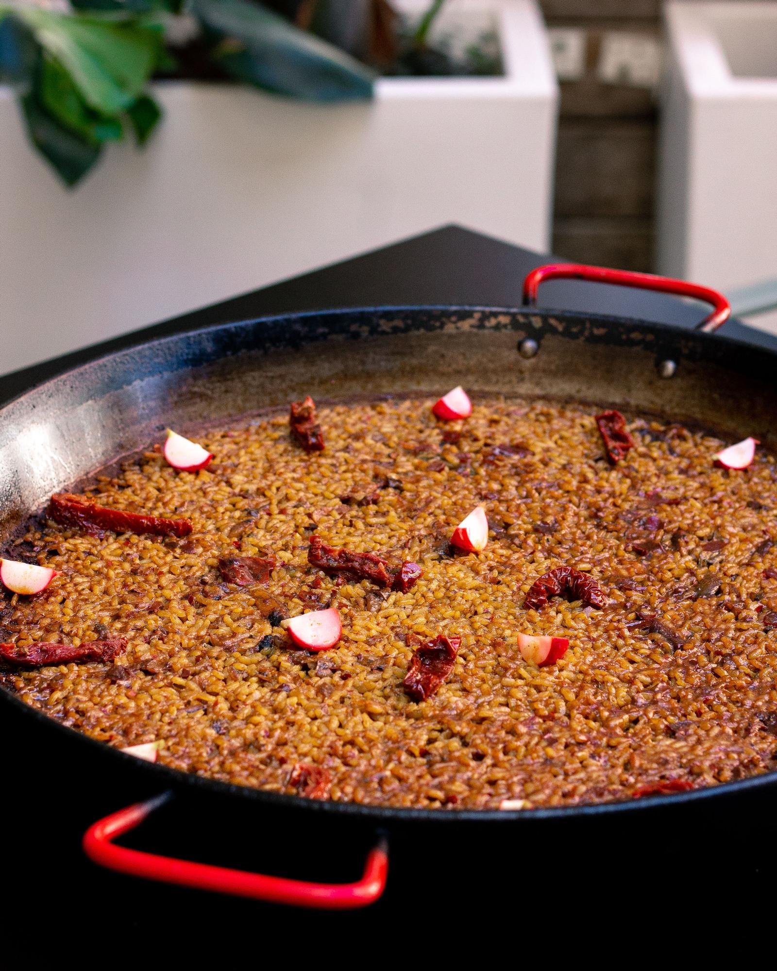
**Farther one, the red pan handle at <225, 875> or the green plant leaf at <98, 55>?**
The green plant leaf.

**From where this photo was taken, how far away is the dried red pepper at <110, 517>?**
About 94.2 cm.

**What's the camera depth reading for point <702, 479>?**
About 100.2 cm.

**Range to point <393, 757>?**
About 79.3 cm.

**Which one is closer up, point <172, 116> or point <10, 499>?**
Point <10, 499>.

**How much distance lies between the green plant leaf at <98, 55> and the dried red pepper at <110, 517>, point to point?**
About 85.2 cm.

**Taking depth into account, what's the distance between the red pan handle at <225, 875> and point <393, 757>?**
About 15.5 cm.

